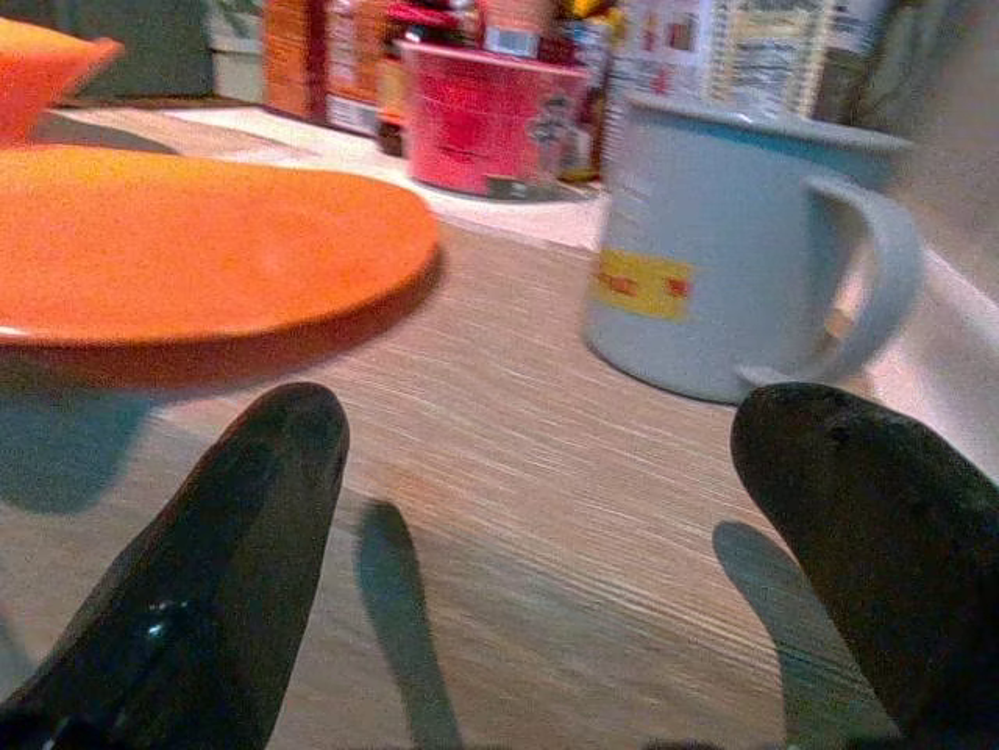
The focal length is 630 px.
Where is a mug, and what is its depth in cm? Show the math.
Pixel: (734, 252)
Edge pixels: (601, 230), (919, 290)
Apparent size = sqrt((919 - 601)^2 + (290 - 230)^2) = 324 px
True size ≈ 8.9 cm
Distance = focal length * true size / apparent size = 630 * 8.9 / 324 = 17.3 cm
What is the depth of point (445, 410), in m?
0.167
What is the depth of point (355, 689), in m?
0.159
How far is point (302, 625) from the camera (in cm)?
8.0
